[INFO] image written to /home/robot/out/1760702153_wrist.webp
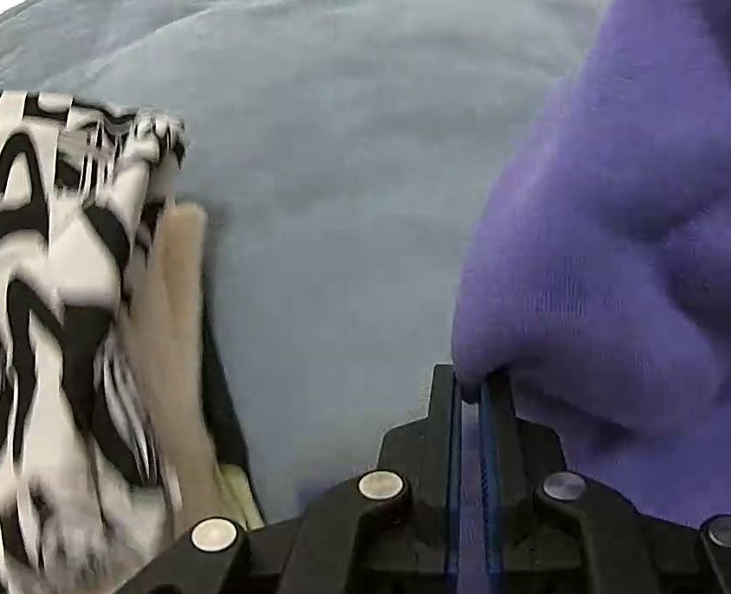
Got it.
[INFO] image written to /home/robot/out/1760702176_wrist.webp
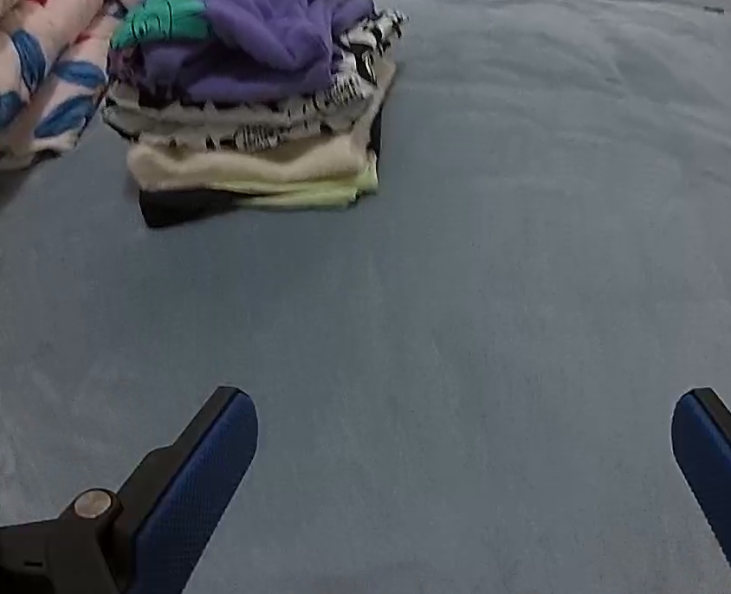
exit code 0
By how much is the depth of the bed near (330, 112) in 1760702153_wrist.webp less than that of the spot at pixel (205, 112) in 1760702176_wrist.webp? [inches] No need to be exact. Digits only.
4

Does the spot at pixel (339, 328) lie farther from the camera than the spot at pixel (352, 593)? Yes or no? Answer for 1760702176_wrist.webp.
Yes.

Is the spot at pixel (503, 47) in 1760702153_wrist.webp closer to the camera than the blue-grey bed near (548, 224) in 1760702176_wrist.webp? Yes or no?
Yes.

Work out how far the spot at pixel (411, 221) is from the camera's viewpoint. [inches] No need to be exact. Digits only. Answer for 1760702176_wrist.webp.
20

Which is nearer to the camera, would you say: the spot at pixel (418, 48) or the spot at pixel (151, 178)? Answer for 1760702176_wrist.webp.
spot at pixel (151, 178)

